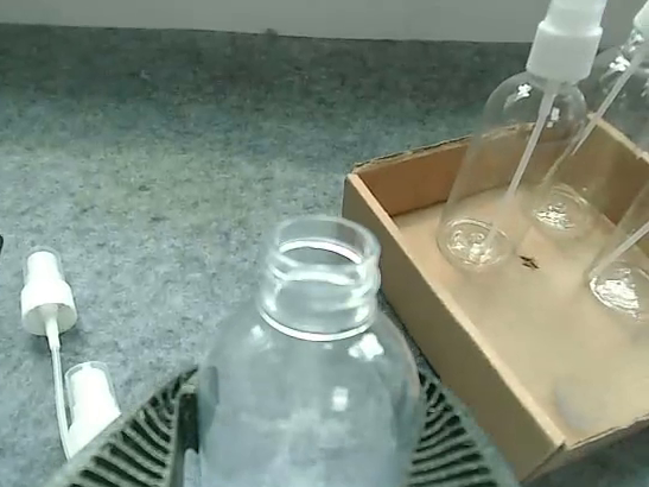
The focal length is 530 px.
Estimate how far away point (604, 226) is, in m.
0.302
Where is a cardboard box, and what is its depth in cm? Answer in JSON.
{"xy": [547, 366], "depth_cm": 24.4}
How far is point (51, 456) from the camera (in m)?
0.214
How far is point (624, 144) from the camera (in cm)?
27.0
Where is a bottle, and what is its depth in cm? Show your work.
Pixel: (534, 114)
Opposite edges: (486, 103), (566, 146)
Span in pixels = √((566 - 486)² + (146 - 103)²) = 91 px
True span ≈ 3.8 cm
Depth = focal length × true span / span in pixels = 530 × 3.8 / 91 = 22.1 cm
